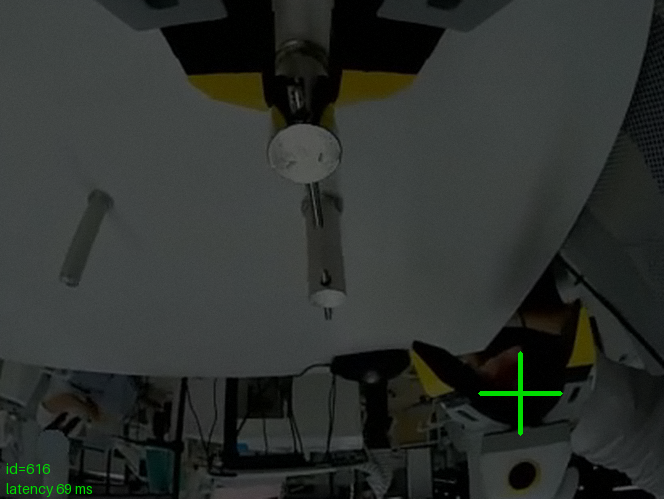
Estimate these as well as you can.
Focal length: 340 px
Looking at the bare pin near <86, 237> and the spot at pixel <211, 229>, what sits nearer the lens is the bare pin near <86, 237>.
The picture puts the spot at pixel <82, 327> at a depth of 0.36m.
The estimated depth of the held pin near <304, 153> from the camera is 0.09m.
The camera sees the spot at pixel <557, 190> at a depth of 0.20m.
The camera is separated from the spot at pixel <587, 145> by 0.17m.
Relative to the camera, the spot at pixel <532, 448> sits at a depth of 0.19m.
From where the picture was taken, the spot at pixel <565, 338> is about 0.17m away.
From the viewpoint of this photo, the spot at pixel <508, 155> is 0.18m away.
